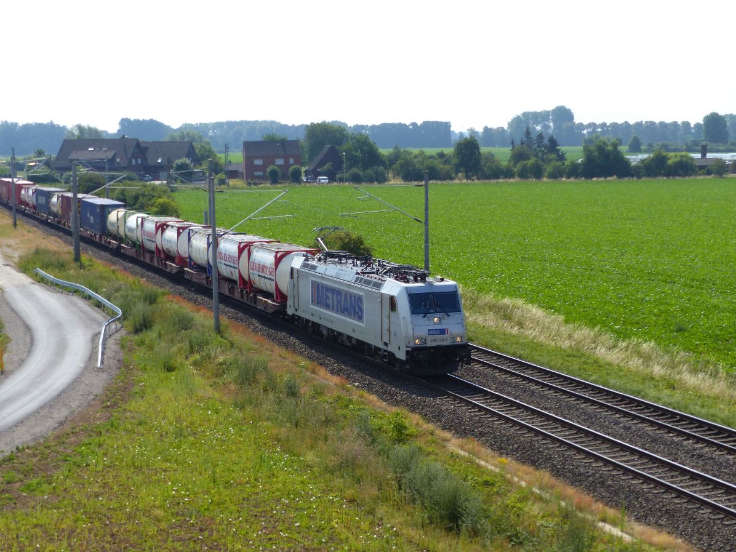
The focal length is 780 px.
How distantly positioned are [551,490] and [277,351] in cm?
1540

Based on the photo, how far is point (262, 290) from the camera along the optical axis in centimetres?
3706

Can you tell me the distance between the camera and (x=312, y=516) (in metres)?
16.1

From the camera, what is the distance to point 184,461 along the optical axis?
18812mm

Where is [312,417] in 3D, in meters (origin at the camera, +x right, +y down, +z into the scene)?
(-1.50, 3.86, 21.41)

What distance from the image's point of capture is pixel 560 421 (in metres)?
22.2

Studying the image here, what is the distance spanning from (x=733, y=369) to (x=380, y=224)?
50395 mm

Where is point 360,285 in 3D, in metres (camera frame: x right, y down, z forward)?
(-0.28, 0.34, 28.50)

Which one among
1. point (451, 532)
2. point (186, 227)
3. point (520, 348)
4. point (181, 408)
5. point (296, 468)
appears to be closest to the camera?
point (451, 532)

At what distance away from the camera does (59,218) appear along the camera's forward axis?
71500 mm

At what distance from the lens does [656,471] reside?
19.0 m

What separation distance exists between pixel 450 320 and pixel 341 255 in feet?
25.7

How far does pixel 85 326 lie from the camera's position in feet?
116

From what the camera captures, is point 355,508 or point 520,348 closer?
point 355,508

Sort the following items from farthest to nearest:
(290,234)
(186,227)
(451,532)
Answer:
(290,234) → (186,227) → (451,532)

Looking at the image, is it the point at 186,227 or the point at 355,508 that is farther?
the point at 186,227

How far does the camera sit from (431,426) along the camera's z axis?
71.7ft

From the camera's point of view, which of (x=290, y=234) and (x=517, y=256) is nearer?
(x=517, y=256)

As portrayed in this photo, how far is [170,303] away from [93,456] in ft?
64.9

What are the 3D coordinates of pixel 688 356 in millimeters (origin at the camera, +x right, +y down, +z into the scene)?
(12265, 3081, 30000)

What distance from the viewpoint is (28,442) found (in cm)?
2033

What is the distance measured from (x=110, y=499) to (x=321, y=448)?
203 inches

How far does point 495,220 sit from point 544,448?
58903mm
